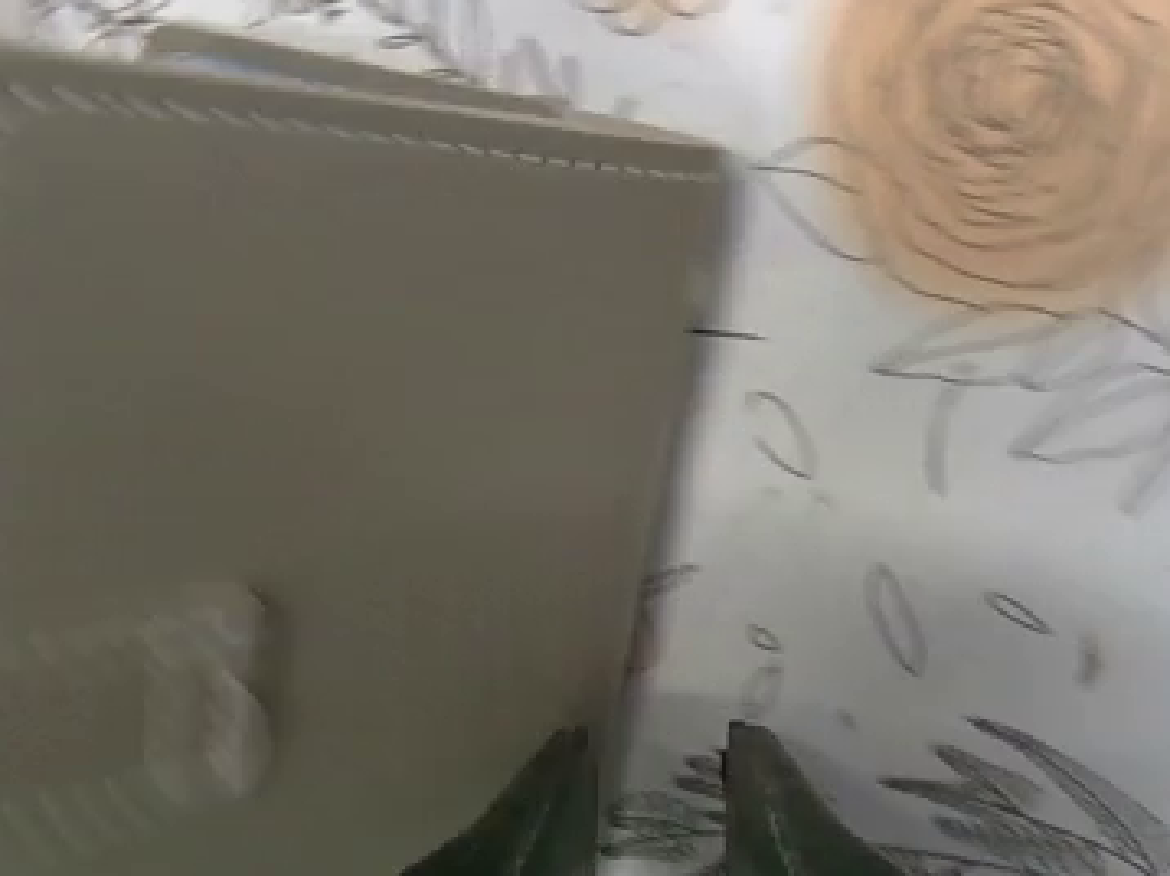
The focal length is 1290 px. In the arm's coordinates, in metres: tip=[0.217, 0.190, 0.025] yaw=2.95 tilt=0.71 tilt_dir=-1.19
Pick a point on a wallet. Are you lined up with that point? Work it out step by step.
Wallet: at (299, 348)
Where the gripper would land if it went straight down: (700, 720)
Error right in the image ~ -0.020 m
Error up in the image ~ 0.048 m
Image right, in the arm's axes = (cos(yaw), sin(yaw)) = (cos(2.95), sin(2.95)) = (-0.982, 0.190)
Image up, in the arm's axes = (-sin(yaw), cos(yaw)) = (-0.190, -0.982)
Move = error right * image right + error up * image up = -0.020 * (-0.982, 0.190) + 0.048 * (-0.190, -0.982) = (0.011, -0.051) m
Goal = tip + move = (0.217, 0.190) + (0.011, -0.051) = (0.228, 0.139) m
Distance to move = sqrt(0.011**2 + (-0.051)**2) = 0.052 m
Lined up (within 0.02 m)? 0.052 >= 0.02, so no
